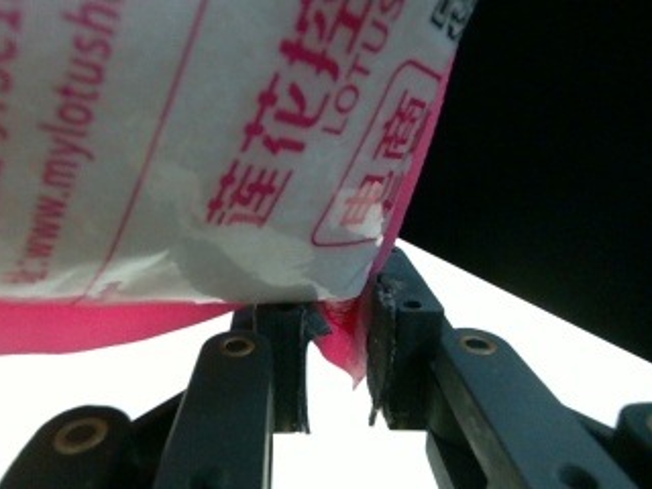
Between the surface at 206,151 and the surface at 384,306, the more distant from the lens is the surface at 384,306.
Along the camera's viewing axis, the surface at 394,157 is 66 mm out.
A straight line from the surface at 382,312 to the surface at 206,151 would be 44 mm long.
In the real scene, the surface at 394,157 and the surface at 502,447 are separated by 40 mm, point to point.
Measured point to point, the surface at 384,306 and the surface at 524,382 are 24 mm apart.
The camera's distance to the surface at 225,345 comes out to 70 mm.
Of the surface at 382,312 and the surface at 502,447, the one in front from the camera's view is the surface at 502,447.
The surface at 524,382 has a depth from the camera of 65 mm.
